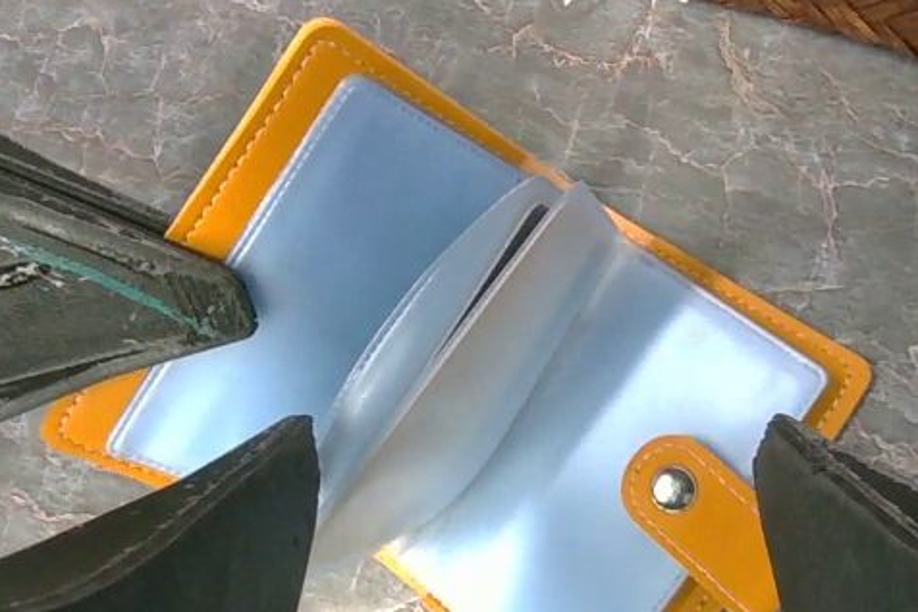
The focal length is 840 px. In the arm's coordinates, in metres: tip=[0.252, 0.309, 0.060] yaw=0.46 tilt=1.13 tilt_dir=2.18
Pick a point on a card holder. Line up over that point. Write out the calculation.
Card holder: at (523, 363)
Spot straight below the gripper: (575, 445)
Error right in the picture ≈ -0.004 m
Error up in the picture ≈ 0.014 m
Picture right, in the arm's axes = (cos(yaw), sin(yaw)) = (cos(0.46), sin(0.46)) = (0.896, 0.444)
Picture up, in the arm's axes = (-sin(yaw), cos(yaw)) = (-0.444, 0.896)
Move = error right × picture right + error up × picture up = -0.004 × (0.896, 0.444) + 0.014 × (-0.444, 0.896) = (-0.010, 0.011) m
Target = tip + move = (0.252, 0.309) + (-0.010, 0.011) = (0.242, 0.320) m
Distance to move = √((-0.010)² + 0.011²) = 0.015 m
Lined up before the move (within 0.02 m)? 0.015 < 0.02, so yes
